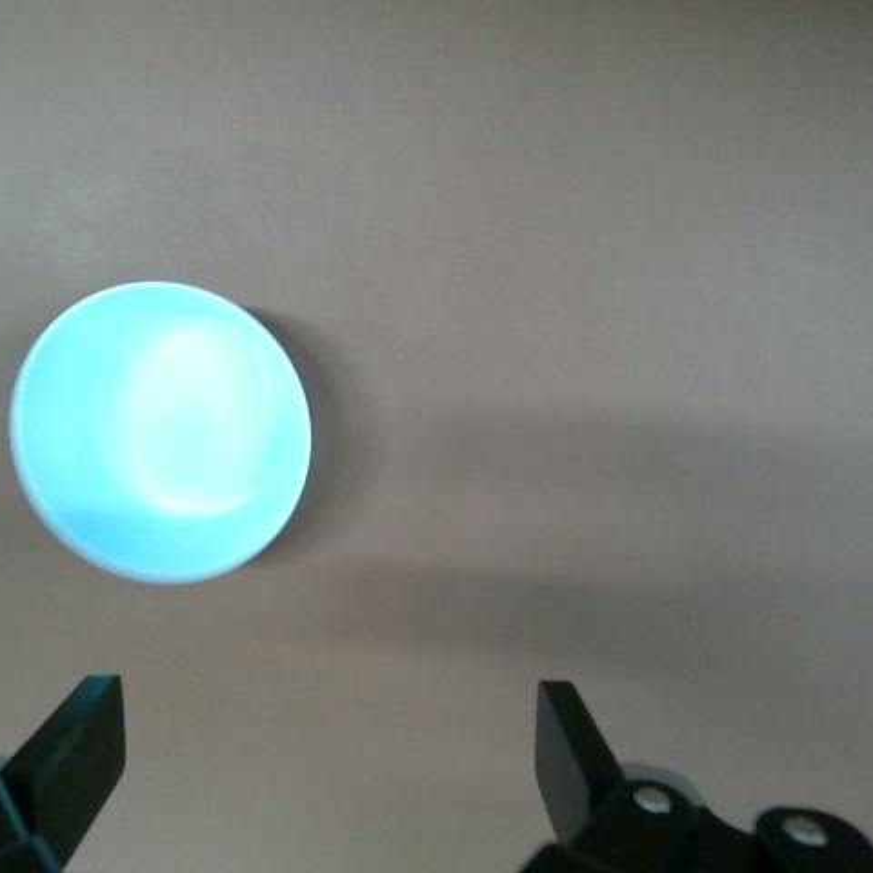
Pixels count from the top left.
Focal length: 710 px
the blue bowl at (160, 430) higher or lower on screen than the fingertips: Higher.
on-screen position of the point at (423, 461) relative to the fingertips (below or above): Above.
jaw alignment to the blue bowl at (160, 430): Left 0.09 metres / up 0.05 metres.
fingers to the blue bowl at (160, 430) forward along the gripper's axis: 0.16 metres.
